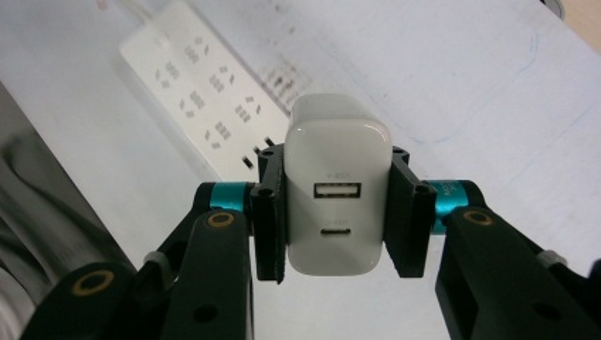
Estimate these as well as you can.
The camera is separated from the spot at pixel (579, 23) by 31.7 centimetres.
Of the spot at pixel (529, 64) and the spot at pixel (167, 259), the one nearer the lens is the spot at pixel (167, 259).
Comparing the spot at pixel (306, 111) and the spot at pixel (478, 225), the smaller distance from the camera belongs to the spot at pixel (478, 225).
